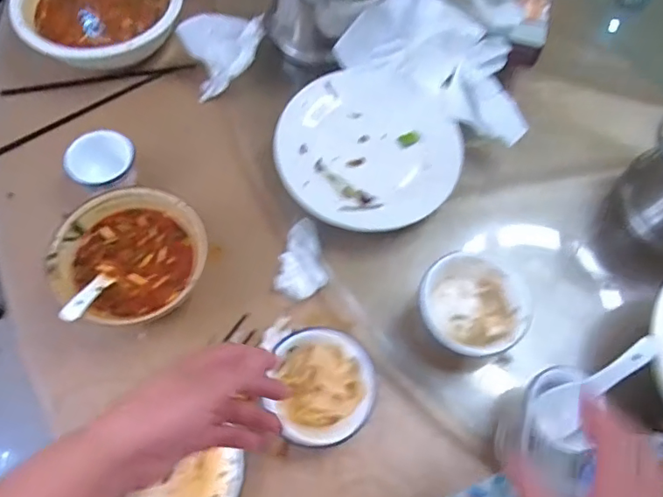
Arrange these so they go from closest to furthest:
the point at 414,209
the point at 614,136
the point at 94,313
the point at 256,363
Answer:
the point at 256,363 → the point at 94,313 → the point at 414,209 → the point at 614,136

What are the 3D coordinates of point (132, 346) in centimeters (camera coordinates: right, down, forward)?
(-21.9, 10.8, 57.7)

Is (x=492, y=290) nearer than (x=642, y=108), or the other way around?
(x=492, y=290)

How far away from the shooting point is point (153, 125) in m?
0.70

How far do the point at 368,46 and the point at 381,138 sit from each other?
0.13 metres

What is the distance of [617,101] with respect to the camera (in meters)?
0.73

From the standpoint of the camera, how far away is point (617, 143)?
2.220 feet

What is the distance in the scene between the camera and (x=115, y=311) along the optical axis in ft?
1.82

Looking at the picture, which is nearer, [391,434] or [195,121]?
[391,434]

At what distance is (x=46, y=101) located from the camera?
705 millimetres

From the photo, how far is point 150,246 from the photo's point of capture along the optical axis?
58.7 cm

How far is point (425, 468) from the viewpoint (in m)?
0.54

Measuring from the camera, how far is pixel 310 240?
628 mm

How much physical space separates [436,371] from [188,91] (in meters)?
0.49

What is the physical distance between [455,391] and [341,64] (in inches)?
16.72

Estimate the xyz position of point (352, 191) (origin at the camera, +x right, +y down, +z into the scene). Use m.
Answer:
(0.024, -0.068, 0.623)

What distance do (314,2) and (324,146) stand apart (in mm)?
181

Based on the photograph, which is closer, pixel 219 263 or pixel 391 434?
pixel 391 434

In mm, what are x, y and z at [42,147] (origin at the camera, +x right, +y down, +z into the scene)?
(-371, -130, 674)

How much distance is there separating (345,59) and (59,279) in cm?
43.0

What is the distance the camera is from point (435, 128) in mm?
654

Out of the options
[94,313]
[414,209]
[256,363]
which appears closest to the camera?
[256,363]

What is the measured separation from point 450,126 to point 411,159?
66mm
